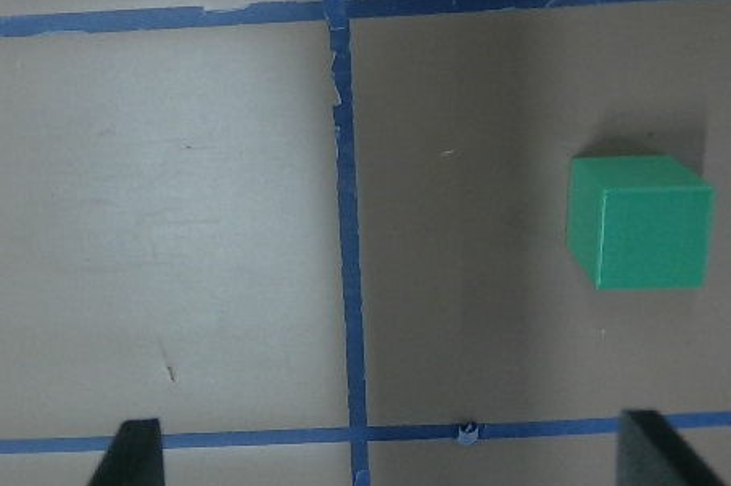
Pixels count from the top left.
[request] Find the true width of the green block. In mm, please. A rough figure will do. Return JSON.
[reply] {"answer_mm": 63}
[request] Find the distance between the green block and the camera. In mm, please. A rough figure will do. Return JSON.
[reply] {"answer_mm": 329}
